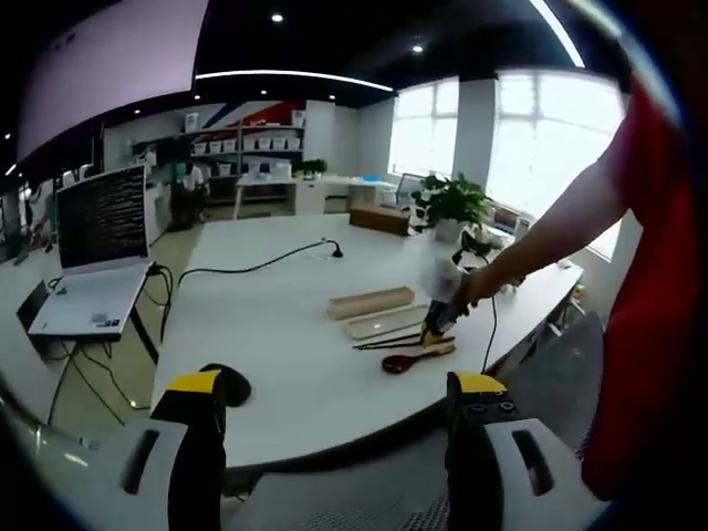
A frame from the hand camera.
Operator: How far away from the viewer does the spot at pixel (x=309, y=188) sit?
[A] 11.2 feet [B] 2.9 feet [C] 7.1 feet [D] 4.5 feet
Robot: [A]
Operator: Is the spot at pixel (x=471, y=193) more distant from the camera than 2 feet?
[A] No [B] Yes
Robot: [B]
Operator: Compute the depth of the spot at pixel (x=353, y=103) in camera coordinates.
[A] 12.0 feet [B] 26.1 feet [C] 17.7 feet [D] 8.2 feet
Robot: [C]
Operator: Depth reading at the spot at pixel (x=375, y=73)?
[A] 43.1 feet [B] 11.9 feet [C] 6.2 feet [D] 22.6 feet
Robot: [B]
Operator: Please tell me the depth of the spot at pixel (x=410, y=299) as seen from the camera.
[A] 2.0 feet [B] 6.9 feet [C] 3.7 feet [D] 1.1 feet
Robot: [A]
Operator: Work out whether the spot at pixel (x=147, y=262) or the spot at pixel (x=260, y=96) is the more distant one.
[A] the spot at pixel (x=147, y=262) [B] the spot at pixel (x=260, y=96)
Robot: [B]
